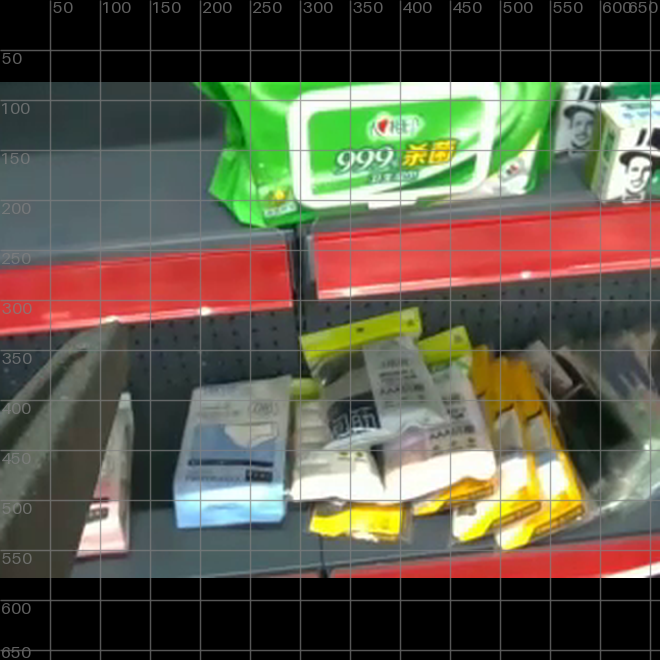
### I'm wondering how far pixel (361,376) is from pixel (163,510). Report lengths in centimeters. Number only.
27.1

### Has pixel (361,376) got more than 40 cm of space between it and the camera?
Yes.

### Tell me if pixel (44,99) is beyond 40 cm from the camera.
Yes.

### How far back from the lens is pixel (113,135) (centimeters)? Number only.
54.4

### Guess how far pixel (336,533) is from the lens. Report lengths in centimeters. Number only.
73.4

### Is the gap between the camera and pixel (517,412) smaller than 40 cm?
No.

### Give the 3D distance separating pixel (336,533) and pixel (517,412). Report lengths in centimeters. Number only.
25.3

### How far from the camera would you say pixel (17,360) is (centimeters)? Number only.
85.8

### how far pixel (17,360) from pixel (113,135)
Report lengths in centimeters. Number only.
42.8

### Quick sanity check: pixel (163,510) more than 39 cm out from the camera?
Yes.

